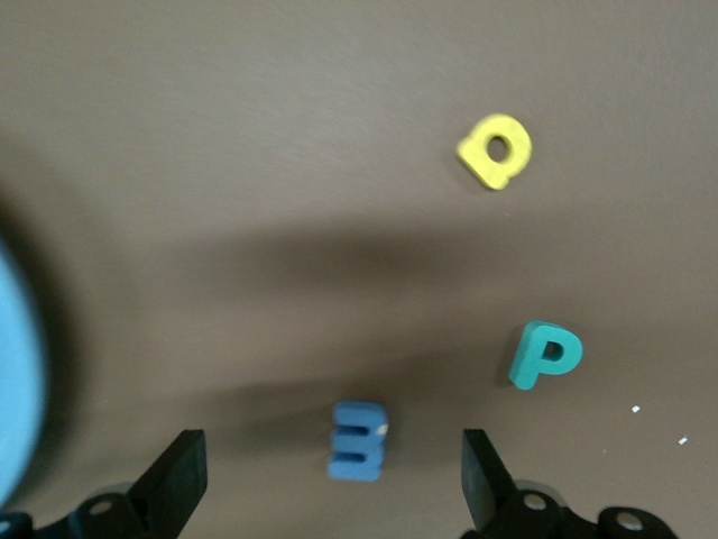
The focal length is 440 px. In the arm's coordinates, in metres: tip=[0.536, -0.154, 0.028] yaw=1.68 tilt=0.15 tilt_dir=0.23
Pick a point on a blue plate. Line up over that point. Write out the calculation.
Blue plate: at (24, 387)
Where the gripper would land: (338, 392)
Gap right in the picture ≈ -0.121 m
Gap up in the picture ≈ 0.018 m
Picture right, in the arm's axes = (cos(yaw), sin(yaw)) = (cos(1.68), sin(1.68)) = (-0.109, 0.994)
Picture up, in the arm's axes = (-sin(yaw), cos(yaw)) = (-0.994, -0.109)
Move = gap right × picture right + gap up × picture up = -0.121 × (-0.109, 0.994) + 0.018 × (-0.994, -0.109) = (-0.005, -0.122) m
Target = tip + move = (0.536, -0.154) + (-0.005, -0.122) = (0.531, -0.276) m
Length of the move = √((-0.005)² + (-0.122)²) = 0.122 m
Lined up before the move (within 0.02 m)? 0.122 ≥ 0.02, so no
